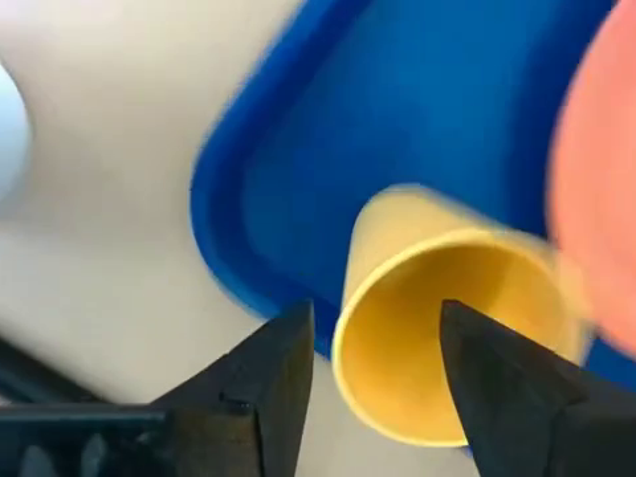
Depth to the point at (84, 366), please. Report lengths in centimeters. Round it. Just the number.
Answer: 27
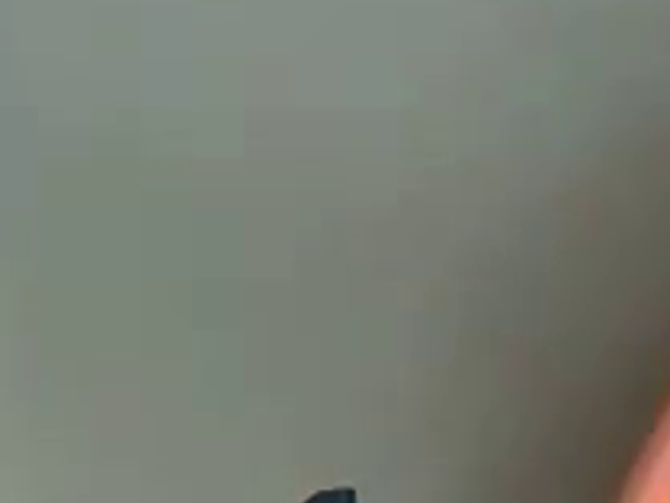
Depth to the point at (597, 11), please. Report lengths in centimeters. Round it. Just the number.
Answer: 14
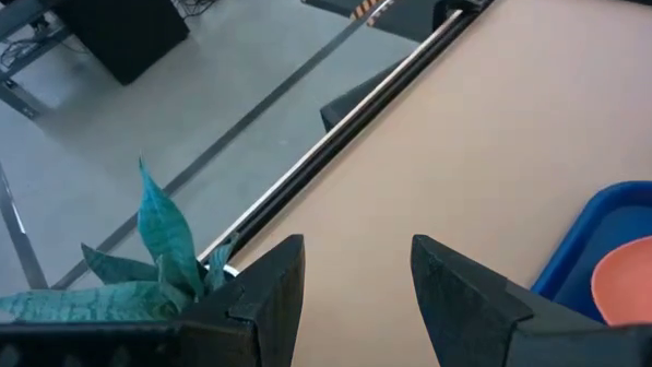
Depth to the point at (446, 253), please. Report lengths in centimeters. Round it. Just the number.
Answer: 9
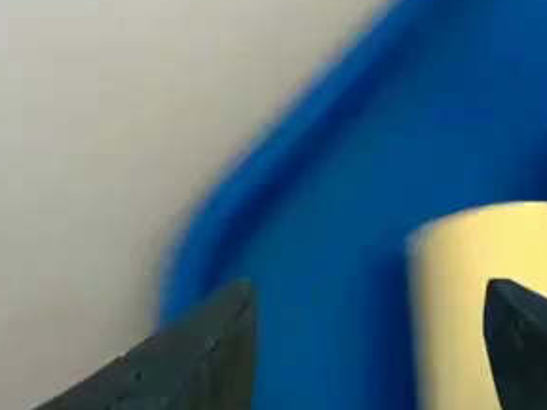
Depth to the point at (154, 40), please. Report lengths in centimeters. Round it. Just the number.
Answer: 26
